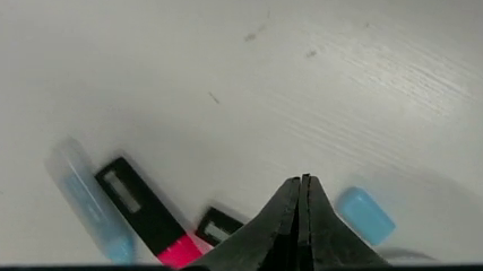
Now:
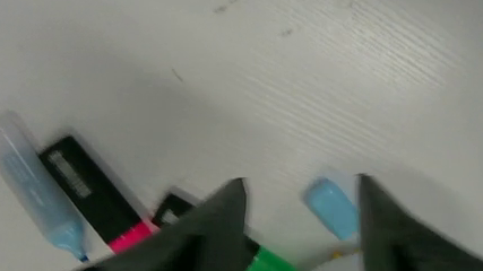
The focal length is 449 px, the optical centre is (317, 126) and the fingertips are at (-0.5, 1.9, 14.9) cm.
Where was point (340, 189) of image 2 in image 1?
[370, 196]
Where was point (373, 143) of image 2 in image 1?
[399, 153]
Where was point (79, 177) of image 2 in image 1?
[130, 194]
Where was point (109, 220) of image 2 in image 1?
[156, 233]
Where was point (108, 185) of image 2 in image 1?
[155, 201]
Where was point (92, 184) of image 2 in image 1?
[141, 200]
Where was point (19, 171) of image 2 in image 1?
[79, 190]
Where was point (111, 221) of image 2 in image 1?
[158, 234]
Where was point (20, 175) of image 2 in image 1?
[80, 194]
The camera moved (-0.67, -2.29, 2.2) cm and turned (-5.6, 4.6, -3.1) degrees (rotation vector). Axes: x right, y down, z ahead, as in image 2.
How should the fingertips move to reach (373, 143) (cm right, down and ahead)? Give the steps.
In image 1: (399, 153)
Lens distortion: small
With the camera's turn undone = (399, 153) rotated by (5.6, -4.6, 3.1) degrees = (362, 112)
Disparity in y = 112 - 143 = -31 px
Pixels from centre = 112 - 126 = -14 px
Depth = (focal length * move down - pixels from centre * move ahead) / disparity = (449 * (-2.29) - (-14) * 2.2) / (-31) = (-1028.21 - (-30.8)) / (-31) = -997.41 / (-31) = 32.2 cm
Right of the camera = (x - centre x) * depth / focal length = (373 - 317) * 32.2 / 449 = 4.0 cm
Down from the camera = (y - centre y) * depth / focal length = (143 - 126) * 32.2 / 449 = 1.2 cm
From the fingertips = (right, down, depth) - fingertips = (4.0, 1.2, 32.2) - (-0.5, 1.9, 14.9) = (4.5, -0.7, 17.3) cm
Is that point where the fingertips would close? no
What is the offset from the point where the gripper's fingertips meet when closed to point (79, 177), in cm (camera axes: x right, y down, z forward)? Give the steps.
In image 1: (130, 194)
Lens distortion: small
With the camera's turn undone = (130, 194) rotated by (5.6, -4.6, 3.1) degrees = (86, 140)
Disparity in y = 140 - 177 = -37 px
Pixels from centre = 140 - 126 = 14 px
Depth = (focal length * move down - pixels from centre * move ahead) / disparity = (449 * (-2.29) - 14 * 2.2) / (-37) = (-1028.21 - 30.8) / (-37) = -1059.01 / (-37) = 28.6 cm
Right of the camera = (x - centre x) * depth / focal length = (79 - 317) * 28.6 / 449 = -15.2 cm
Down from the camera = (y - centre y) * depth / focal length = (177 - 126) * 28.6 / 449 = 3.2 cm
From the fingertips = (right, down, depth) - fingertips = (-15.2, 3.2, 28.6) - (-0.5, 1.9, 14.9) = (-14.7, 1.3, 13.7) cm
Is that point where the fingertips would close? no
